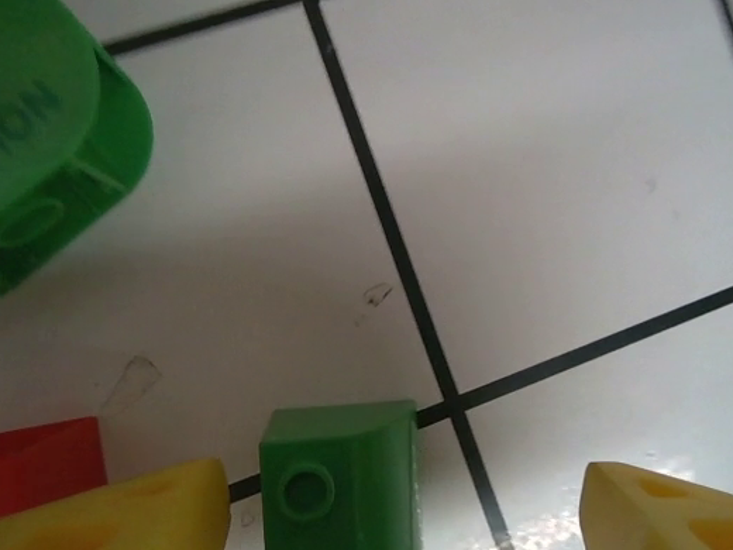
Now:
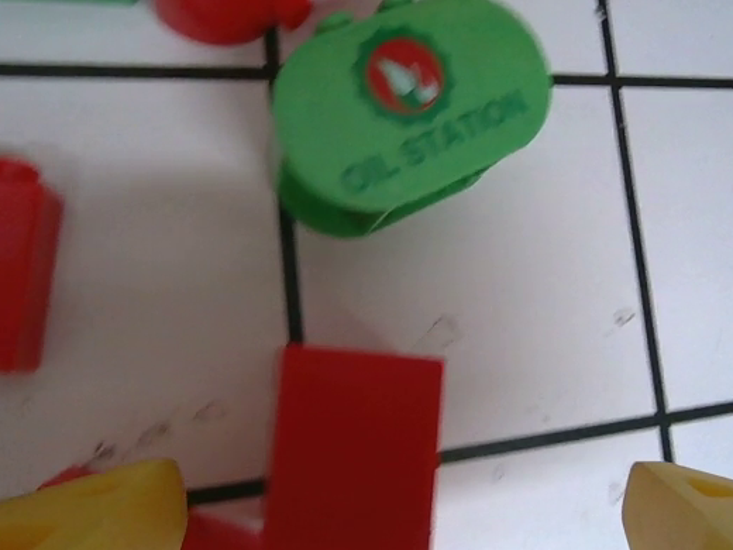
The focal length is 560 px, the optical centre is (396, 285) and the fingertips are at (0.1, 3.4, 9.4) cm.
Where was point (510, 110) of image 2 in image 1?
[37, 112]
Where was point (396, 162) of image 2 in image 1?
out of view
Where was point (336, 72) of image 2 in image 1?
out of view
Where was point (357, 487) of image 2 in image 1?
out of view
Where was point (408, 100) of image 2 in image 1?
out of view
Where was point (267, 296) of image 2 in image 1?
out of view
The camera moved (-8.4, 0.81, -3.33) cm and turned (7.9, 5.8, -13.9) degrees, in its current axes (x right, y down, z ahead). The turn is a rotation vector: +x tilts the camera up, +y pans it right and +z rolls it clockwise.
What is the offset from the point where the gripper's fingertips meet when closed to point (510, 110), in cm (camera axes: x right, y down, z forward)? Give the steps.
Same point in image 1: (37, 112)
Lens distortion: small
With the camera's turn undone = (37, 112) rotated by (-7.9, -5.8, 13.9) degrees = (16, 95)
Disparity in x = 16 - 510 = -494 px
Pixels from centre = 16 - 396 = -380 px
Depth = (focal length · move right - pixels from centre · move ahead) / disparity = (560 · (-8.4) - (-380) · (-3.33)) / (-494) = (-4704 - 1265.4) / (-494) = -5969.4 / (-494) = 12.1 cm
Right of the camera = (x - centre x) · depth / focal length = (510 - 396) · 12.1 / 560 = 2.5 cm
Down from the camera = (y - centre y) · depth / focal length = (110 - 285) · 12.1 / 560 = -3.8 cm
From the fingertips = (right, down, depth) - fingertips = (2.5, -3.8, 12.1) - (0.1, 3.4, 9.4) = (2.4, -7.2, 2.7) cm
Is that point where the fingertips would close? no
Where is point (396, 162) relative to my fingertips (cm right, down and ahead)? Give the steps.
Same point in image 1: out of view, so can't triangulate
Depth by eye ≈ 11.2 cm
Right of the camera = (x - centre x) · depth / focal length = (396 - 396) · 11.2 / 560 = 0.0 cm
Down from the camera = (y - centre y) · depth / focal length = (162 - 285) · 11.2 / 560 = -2.5 cm
From the fingertips = (right, down, depth) - fingertips = (0.0, -2.5, 11.2) - (0.1, 3.4, 9.4) = (-0.1, -5.9, 1.8) cm
Is that point where the fingertips would close? no
